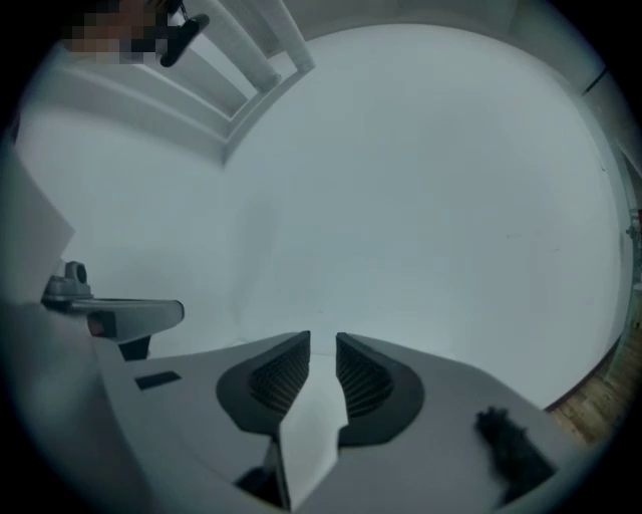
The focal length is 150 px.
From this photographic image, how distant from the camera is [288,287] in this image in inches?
18.40

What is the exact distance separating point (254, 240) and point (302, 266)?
21.3cm

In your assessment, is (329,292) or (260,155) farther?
(260,155)

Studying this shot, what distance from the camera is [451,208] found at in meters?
0.312

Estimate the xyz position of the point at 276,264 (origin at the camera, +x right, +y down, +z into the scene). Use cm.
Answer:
(-14.9, 2.9, 48.2)

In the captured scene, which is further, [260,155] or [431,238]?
[260,155]

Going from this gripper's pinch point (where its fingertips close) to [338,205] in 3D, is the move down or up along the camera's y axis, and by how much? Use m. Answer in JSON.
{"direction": "up", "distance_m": 0.196}

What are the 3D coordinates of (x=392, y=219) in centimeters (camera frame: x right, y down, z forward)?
(18.3, -9.5, 36.6)

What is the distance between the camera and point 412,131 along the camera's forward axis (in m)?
0.336

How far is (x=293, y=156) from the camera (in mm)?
465

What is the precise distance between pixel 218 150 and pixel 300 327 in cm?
87.9

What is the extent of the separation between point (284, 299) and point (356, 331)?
244 mm

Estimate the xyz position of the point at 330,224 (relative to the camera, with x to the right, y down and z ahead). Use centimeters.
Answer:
(2.4, -8.9, 42.1)

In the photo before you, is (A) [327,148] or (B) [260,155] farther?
(B) [260,155]

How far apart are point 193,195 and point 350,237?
62.2 centimetres

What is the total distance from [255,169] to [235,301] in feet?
1.759

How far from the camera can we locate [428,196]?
13.11 inches

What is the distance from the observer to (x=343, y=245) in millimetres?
410

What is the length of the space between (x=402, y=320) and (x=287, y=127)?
76.4cm

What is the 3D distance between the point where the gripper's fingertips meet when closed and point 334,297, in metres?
0.322

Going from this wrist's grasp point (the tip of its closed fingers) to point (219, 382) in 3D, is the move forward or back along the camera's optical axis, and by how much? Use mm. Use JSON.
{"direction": "back", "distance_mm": 69}

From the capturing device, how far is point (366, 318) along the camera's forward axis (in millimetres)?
389

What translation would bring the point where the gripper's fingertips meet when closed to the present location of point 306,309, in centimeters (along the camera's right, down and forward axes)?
(-4.1, 11.2, 34.1)

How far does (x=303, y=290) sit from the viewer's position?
17.72 inches

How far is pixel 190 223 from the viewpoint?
0.459 m
